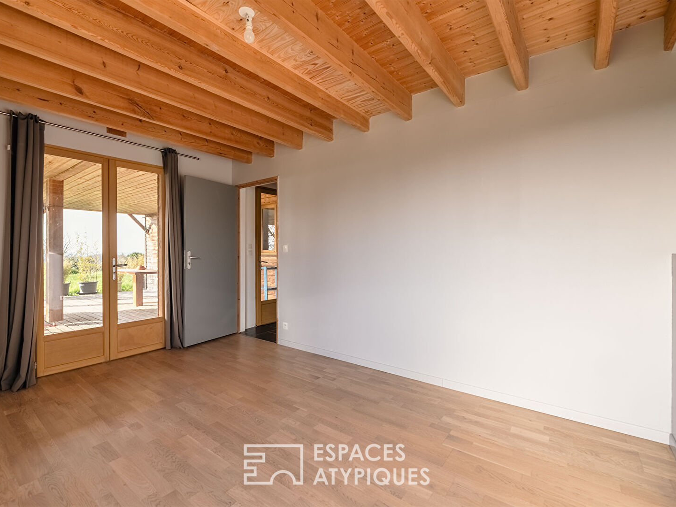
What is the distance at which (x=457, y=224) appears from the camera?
292cm

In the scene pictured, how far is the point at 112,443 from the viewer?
7.00ft

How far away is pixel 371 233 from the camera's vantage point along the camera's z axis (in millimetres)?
3507

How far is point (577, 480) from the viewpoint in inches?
71.0

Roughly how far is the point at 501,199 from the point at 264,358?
10.1 ft

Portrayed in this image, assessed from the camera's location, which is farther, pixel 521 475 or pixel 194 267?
pixel 194 267

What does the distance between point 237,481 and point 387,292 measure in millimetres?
2121

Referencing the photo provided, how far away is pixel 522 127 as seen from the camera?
8.55 feet

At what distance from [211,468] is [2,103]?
12.5 feet

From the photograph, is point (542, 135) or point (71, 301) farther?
point (71, 301)

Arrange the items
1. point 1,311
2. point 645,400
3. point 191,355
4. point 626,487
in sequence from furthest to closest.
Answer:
point 191,355 → point 1,311 → point 645,400 → point 626,487

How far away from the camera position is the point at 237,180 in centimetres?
507

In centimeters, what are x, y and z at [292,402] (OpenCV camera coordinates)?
(-39, 128, 272)

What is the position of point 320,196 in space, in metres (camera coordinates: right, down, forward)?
(-0.22, -0.72, 3.98)

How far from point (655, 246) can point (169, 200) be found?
4828mm

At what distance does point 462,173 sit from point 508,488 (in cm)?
234

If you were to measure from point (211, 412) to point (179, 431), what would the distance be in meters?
0.29

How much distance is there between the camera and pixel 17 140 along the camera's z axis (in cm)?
301

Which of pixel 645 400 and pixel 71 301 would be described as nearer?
pixel 645 400

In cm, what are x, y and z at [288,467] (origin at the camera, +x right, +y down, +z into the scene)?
(-30, 130, 192)

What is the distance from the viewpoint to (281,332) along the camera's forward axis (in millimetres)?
4443

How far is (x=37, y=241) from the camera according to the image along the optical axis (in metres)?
3.12

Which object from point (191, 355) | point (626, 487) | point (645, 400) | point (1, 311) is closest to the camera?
point (626, 487)
